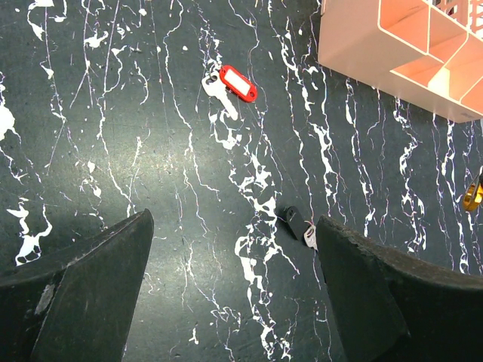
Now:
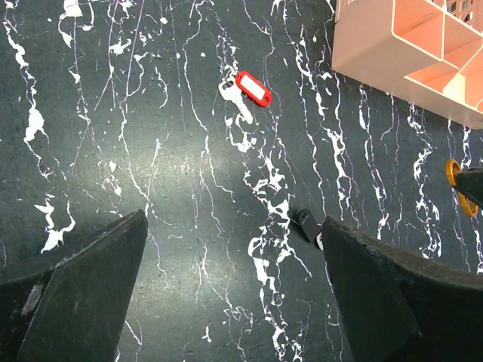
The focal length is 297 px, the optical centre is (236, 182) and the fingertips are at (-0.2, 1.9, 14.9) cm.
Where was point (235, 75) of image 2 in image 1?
[219, 69]
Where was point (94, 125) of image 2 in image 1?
[70, 123]
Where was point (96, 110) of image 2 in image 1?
[72, 107]
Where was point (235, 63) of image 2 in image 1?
[219, 57]
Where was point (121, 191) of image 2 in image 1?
[101, 193]
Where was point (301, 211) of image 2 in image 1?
[288, 208]
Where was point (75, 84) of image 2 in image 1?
[48, 80]
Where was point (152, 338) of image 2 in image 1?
[137, 343]
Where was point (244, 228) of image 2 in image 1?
[230, 227]
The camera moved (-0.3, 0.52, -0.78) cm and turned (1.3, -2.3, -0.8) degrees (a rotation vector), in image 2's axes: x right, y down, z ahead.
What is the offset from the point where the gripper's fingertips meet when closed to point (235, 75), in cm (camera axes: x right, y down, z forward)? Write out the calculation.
Same point in image 1: (219, 69)
Lens distortion: small
Corrected for the turn = (219, 69) rotated by (-1.3, 2.3, 0.8) degrees = (233, 77)
Shift in x = 233 − 235 = -2 px, too small to triangulate
Estimated depth ≈ 32.0 cm
Right of the camera ≈ 0.0 cm
Down from the camera ≈ -11.7 cm
Offset = (right, down, depth) − fingertips = (0.0, -11.7, 32.0) − (-0.2, 1.9, 14.9) = (0.2, -13.6, 17.1) cm
Between the fingers? no
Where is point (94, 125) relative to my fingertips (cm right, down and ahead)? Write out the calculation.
Same point in image 1: (70, 123)
Lens distortion: small
Corrected for the turn = (70, 123) rotated by (-1.3, 2.3, 0.8) degrees = (87, 129)
Shift in x = 87 − 94 = -7 px, too small to triangulate
Estimated depth ≈ 25.9 cm
Right of the camera = (x − centre x) × depth ÷ focal length = (94 − 236) × 25.9 ÷ 297 = -12.4 cm
Down from the camera = (y − centre y) × depth ÷ focal length = (125 − 182) × 25.9 ÷ 297 = -5.0 cm
Offset = (right, down, depth) − fingertips = (-12.4, -5.0, 25.9) − (-0.2, 1.9, 14.9) = (-12.2, -6.9, 11.0) cm
Between the fingers? no
